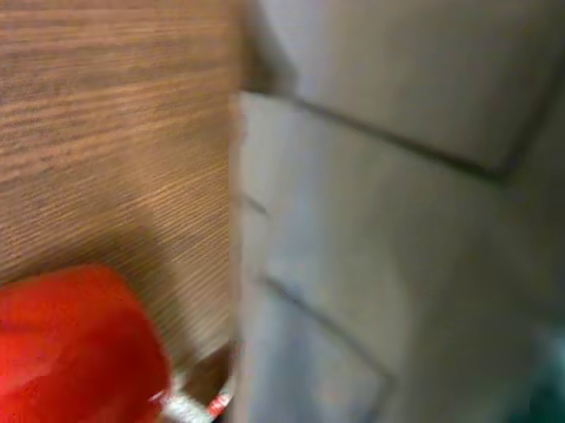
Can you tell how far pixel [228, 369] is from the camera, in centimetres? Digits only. 21.0
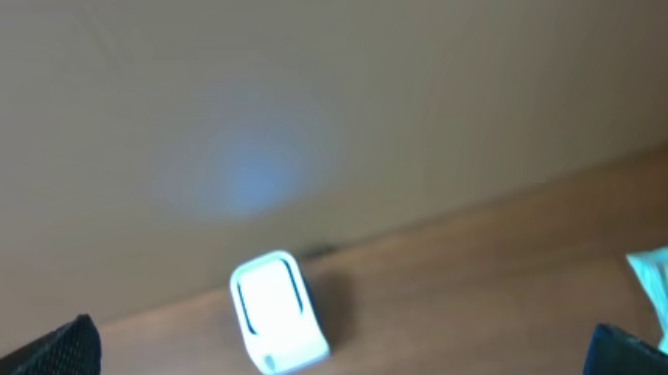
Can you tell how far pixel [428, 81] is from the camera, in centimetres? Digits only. 54.8
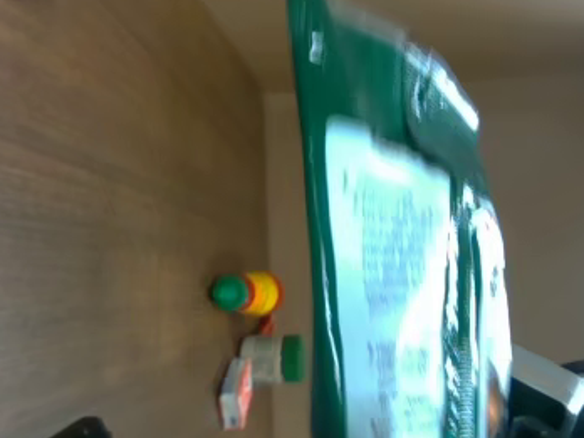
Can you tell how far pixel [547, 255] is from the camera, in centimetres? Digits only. 85.2
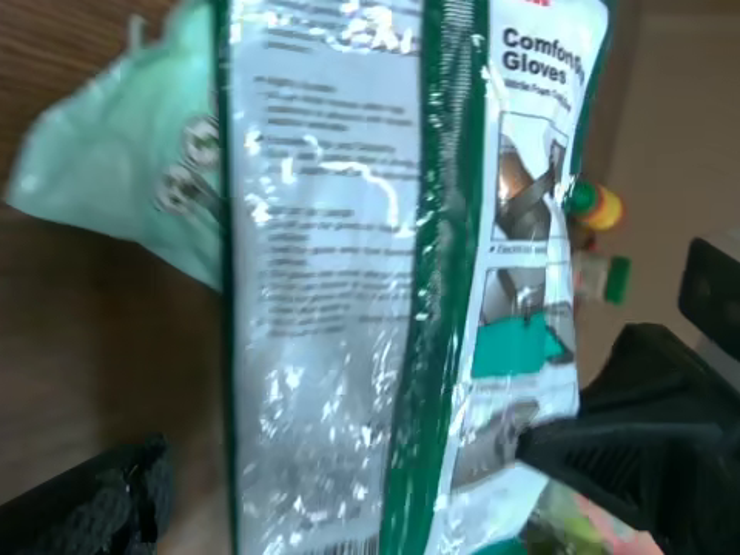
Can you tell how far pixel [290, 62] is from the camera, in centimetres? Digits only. 13.3
